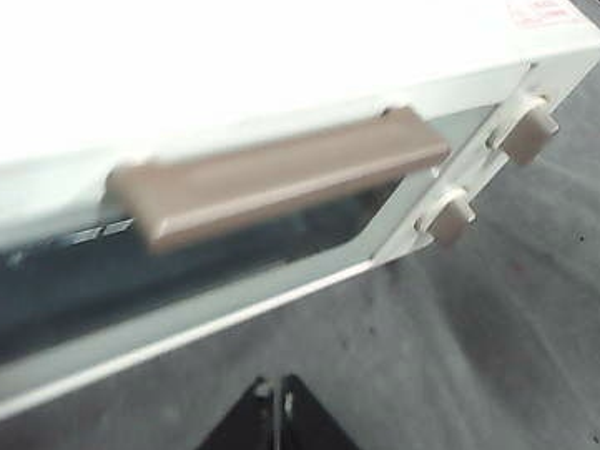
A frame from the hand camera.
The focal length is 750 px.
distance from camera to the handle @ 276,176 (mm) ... 245
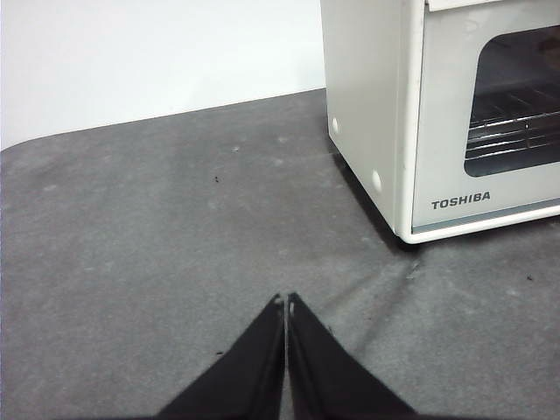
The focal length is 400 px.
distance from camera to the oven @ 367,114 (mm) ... 297
